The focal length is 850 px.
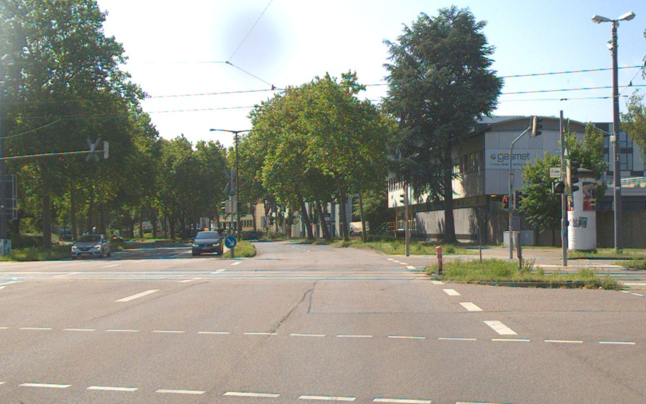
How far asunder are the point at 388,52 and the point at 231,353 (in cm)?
6102

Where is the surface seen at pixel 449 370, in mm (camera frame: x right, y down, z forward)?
(1310, 1667, 8701)

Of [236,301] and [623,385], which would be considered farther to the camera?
[236,301]

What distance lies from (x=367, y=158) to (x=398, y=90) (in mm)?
5748

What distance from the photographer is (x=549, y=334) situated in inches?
447

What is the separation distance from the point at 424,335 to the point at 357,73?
53.3 meters

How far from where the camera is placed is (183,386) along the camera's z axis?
26.8 ft

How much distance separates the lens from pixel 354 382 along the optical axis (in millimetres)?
8074

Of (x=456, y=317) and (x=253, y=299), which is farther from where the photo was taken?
(x=253, y=299)

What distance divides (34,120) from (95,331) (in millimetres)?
48360

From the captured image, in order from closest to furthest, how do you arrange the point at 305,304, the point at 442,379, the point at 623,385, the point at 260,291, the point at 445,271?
1. the point at 623,385
2. the point at 442,379
3. the point at 305,304
4. the point at 260,291
5. the point at 445,271

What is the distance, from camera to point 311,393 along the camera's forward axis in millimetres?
7845

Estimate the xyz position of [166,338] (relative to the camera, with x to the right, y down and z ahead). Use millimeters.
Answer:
(-2087, 1755, 11636)

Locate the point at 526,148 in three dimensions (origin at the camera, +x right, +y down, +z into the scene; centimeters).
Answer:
(1607, -404, 6593)

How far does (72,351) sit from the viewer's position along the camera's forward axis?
10.4 meters

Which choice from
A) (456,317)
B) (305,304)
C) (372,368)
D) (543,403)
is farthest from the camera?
(305,304)

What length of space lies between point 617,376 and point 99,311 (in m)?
9.89

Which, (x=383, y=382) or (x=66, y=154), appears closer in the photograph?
(x=383, y=382)

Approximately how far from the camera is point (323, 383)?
8.12 m

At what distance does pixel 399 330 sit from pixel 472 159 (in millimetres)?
58235

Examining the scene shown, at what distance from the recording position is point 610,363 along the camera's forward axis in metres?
8.98

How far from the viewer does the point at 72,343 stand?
11278 millimetres

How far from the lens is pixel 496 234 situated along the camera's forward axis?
65.0m
